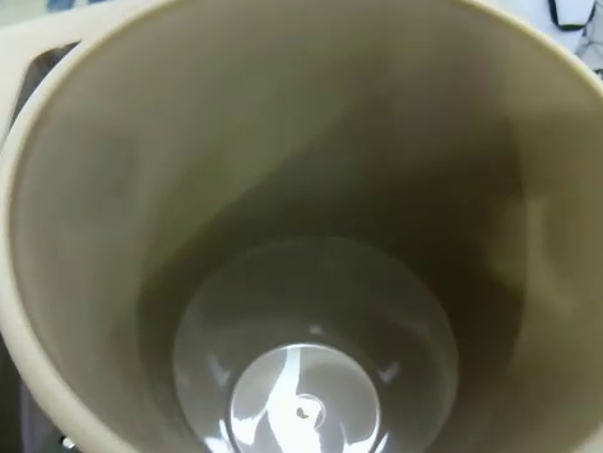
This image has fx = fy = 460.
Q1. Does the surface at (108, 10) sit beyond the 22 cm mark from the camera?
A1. yes

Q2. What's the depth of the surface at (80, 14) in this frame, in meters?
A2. ~0.394 m

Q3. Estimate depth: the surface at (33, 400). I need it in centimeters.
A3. ~17.9 cm

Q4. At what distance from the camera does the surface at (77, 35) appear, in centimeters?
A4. ~37.3 cm

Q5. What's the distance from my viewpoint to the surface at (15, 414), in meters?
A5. ~0.171 m

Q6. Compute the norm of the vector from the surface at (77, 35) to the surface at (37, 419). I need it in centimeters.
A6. ~34.5 cm

